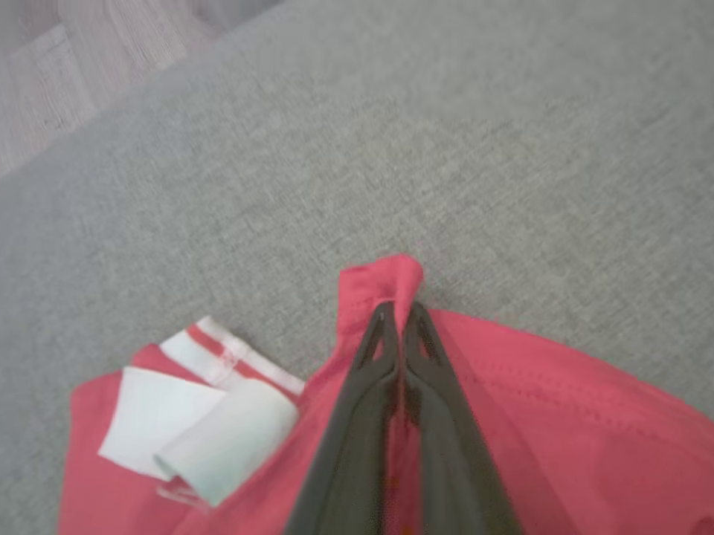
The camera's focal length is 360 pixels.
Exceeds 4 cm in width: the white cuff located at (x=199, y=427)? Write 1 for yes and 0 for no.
0
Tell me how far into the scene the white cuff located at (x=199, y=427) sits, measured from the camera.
9.8 cm
